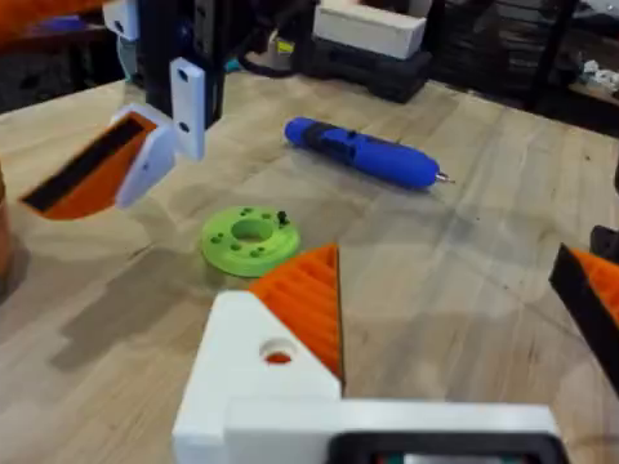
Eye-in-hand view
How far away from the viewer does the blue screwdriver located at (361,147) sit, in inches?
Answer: 22.6 in.
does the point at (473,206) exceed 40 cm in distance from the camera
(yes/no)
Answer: yes
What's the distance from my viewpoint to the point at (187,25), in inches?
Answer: The point at (187,25) sits about 10.3 in away.
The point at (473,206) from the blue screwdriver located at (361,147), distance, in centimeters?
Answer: Best guess: 15.4 cm.
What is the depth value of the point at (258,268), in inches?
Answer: 15.8 in or so.
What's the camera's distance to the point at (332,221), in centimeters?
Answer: It's about 49.5 cm away.
